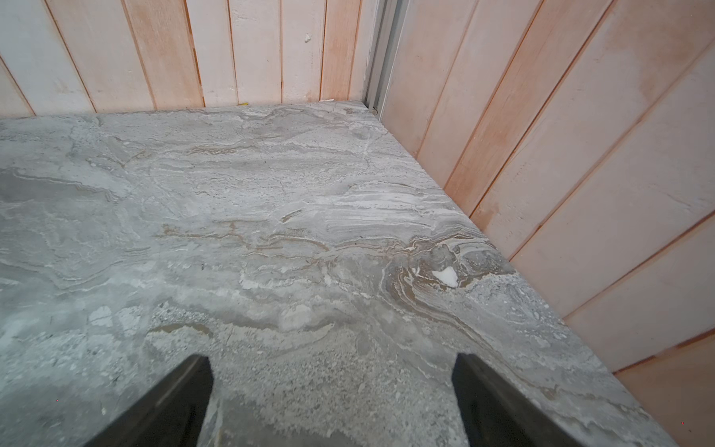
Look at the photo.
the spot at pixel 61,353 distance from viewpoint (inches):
6
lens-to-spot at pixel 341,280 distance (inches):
8
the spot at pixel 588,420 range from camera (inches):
7
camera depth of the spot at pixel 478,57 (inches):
12
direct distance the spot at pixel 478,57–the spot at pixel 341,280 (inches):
11
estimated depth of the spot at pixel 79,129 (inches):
11
